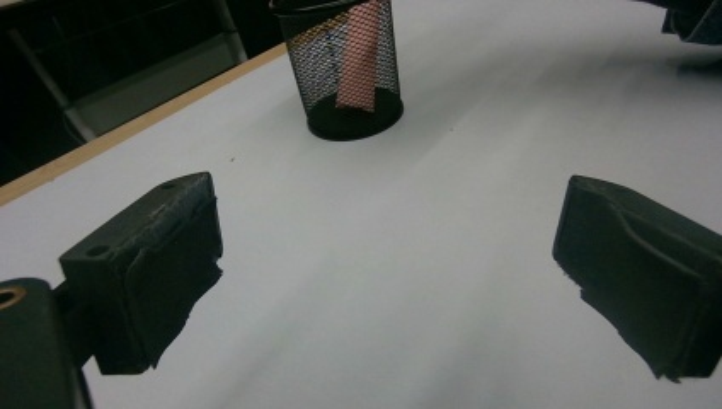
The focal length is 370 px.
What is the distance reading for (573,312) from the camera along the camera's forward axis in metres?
0.16

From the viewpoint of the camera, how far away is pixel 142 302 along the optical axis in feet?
0.22

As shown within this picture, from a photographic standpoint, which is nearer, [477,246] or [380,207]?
[477,246]

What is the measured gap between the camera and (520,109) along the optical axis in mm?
286

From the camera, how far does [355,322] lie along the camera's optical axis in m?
0.17

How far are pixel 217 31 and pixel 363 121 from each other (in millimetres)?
1811

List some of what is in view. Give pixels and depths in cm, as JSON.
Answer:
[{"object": "pink handle", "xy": [358, 65], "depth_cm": 25.8}]

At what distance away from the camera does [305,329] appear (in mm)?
171

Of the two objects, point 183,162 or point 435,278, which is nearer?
point 435,278

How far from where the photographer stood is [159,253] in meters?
0.07

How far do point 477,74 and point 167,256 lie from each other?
1.117ft

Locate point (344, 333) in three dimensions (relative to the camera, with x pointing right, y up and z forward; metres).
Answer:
(-0.007, -0.058, 0.166)

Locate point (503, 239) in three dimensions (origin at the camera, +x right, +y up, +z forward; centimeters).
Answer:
(7.4, -1.8, 19.2)

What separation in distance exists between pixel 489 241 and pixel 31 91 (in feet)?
5.48

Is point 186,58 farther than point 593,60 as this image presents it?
Yes

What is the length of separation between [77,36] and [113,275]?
1804 mm

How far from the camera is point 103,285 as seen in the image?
6.1cm

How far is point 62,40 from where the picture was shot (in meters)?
1.35
